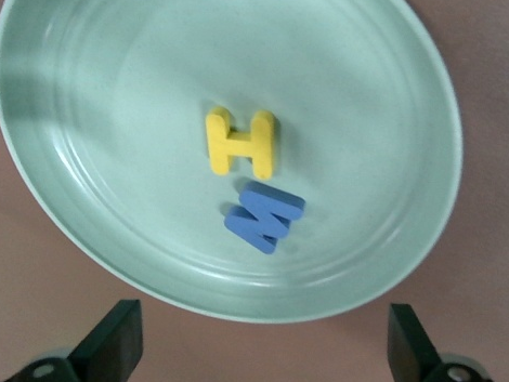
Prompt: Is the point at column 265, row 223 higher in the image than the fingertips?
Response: Yes.

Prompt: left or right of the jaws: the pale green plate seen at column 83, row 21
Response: Easy: left.

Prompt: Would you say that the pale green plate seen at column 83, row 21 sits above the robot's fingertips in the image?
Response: Yes.

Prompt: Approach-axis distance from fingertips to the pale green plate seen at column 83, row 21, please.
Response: Roughly 0.7 in.

